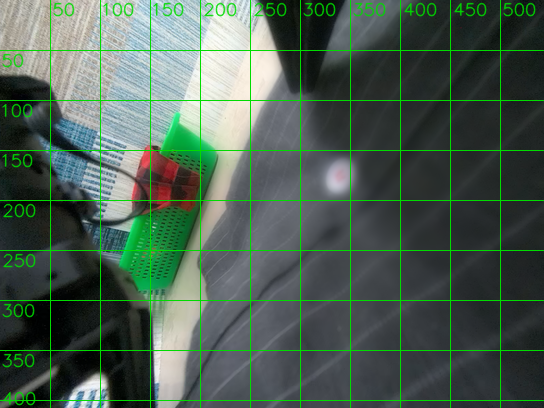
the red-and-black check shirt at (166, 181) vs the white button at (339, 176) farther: The red-and-black check shirt
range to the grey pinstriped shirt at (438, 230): 5 centimeters
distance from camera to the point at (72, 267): 9 centimeters
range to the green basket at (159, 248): 49 centimeters
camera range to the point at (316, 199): 9 centimeters
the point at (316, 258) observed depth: 7 centimeters
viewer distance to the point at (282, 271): 9 centimeters
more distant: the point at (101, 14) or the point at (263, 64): The point at (101, 14)
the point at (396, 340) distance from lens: 4 centimeters
